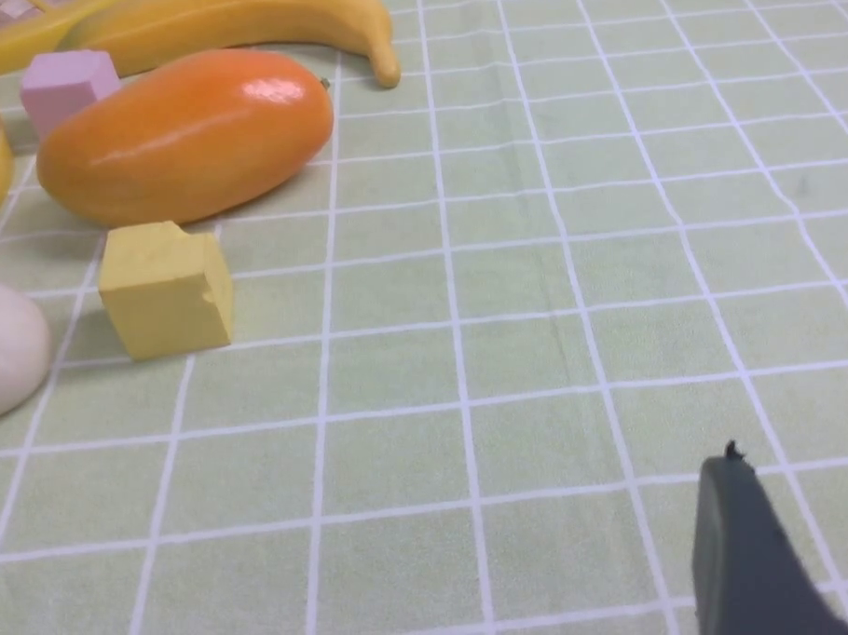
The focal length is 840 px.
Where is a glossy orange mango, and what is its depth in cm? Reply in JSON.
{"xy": [212, 128], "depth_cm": 34.6}
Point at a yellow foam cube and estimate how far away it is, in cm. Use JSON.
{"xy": [167, 293], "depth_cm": 29.2}
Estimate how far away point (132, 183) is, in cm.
34.1
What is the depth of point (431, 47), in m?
0.48
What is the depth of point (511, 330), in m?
0.31
